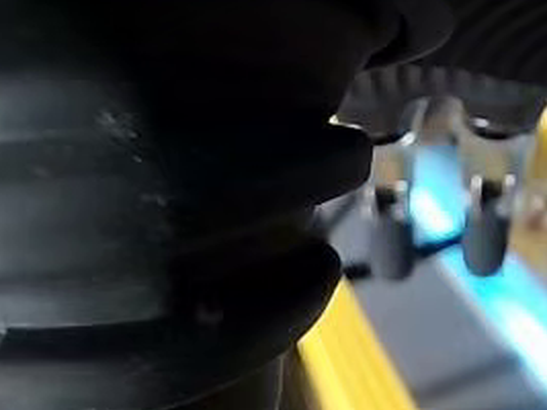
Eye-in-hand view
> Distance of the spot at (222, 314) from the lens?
56 millimeters
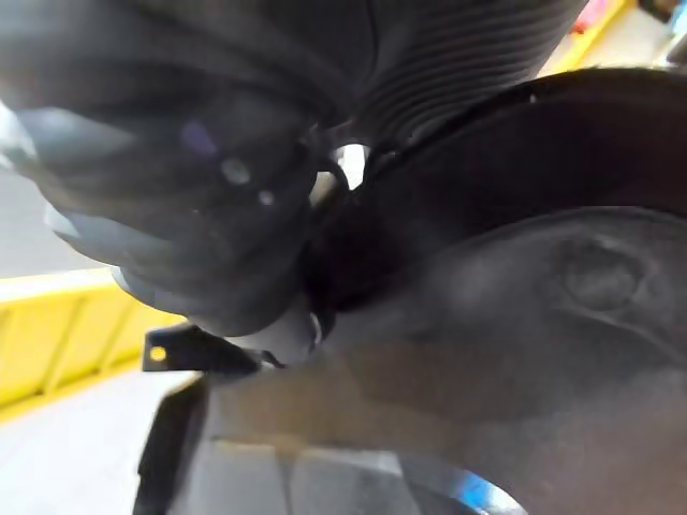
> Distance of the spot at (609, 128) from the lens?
74 millimeters
